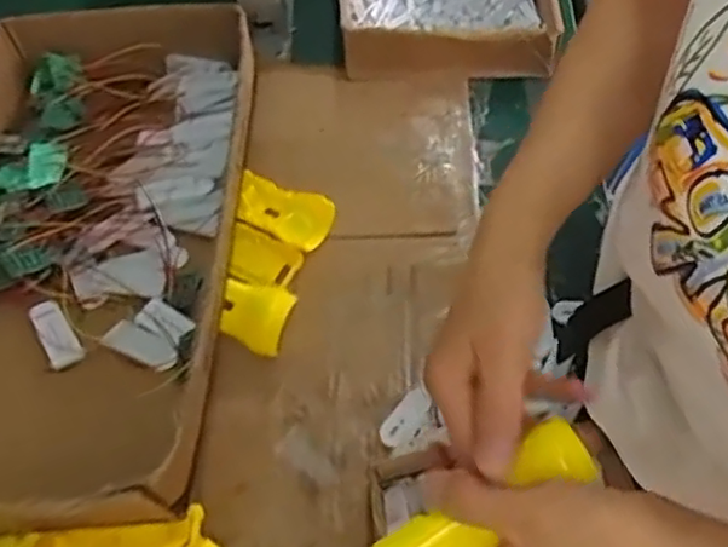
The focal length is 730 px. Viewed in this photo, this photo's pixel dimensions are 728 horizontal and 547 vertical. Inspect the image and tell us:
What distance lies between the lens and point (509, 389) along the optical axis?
0.374m

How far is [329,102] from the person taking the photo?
68.4 cm

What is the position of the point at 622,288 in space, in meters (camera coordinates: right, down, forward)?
(0.163, 0.009, 0.445)

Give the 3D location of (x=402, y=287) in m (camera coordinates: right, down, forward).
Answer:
(0.035, 0.010, 0.627)

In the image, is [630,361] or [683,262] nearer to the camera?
[683,262]

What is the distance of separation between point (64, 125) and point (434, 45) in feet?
1.072

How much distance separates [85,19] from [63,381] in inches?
12.24

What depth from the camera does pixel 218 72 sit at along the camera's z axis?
654 mm

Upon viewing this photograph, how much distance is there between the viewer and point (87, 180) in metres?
0.601

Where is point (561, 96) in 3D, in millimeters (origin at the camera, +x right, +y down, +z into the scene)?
(114, -102, 397)

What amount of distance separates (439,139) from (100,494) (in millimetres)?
408

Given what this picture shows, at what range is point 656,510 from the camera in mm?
327

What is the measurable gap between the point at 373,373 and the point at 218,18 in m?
0.333

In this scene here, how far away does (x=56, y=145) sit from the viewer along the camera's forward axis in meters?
0.601

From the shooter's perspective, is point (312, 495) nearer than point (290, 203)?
Yes

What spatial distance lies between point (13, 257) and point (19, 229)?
2.4cm

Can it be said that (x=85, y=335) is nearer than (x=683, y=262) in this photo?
No

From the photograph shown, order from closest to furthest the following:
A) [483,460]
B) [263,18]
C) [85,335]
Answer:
1. [483,460]
2. [85,335]
3. [263,18]

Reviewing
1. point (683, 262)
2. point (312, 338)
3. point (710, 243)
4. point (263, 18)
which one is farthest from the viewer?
point (263, 18)

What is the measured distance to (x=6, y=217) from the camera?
0.576 metres

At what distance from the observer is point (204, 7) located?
2.056 feet

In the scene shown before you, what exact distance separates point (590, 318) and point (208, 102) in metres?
0.377

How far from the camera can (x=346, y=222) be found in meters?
0.642
